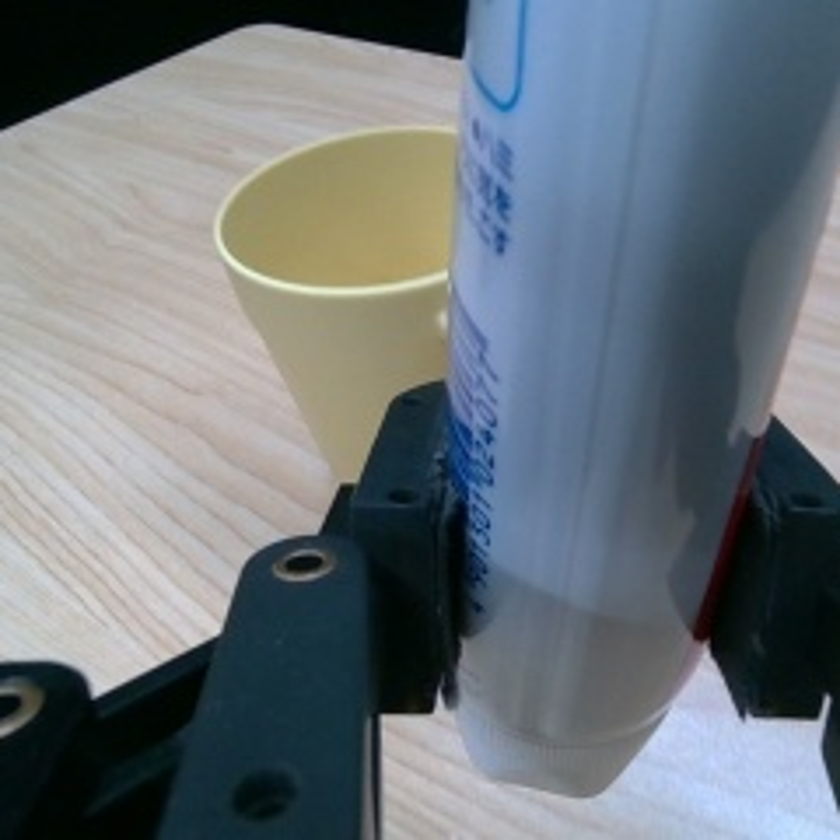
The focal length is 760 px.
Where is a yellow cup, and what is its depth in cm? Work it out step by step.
Position in the image: (334, 222)
Opposite edges: (334, 141), (334, 470)
Span in the image = 470 − 141 = 329 px
Actual span ≈ 10.0 cm
Distance from the camera = focal length × actual span / span in the image = 760 × 10.0 / 329 = 23.1 cm
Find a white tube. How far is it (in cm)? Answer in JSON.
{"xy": [656, 113], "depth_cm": 5.1}
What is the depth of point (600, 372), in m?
0.062
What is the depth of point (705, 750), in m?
0.193
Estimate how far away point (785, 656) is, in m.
0.077
